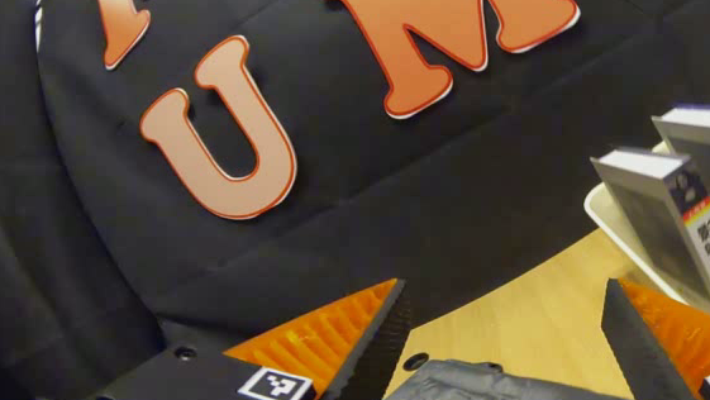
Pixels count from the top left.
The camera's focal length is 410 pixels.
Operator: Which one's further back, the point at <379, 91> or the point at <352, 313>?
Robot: The point at <379, 91>
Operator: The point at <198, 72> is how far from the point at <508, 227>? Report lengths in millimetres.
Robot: 661 mm
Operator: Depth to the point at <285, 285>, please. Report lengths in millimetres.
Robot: 844 mm
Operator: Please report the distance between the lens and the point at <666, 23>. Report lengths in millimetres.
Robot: 495 mm
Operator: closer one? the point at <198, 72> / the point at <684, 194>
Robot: The point at <684, 194>
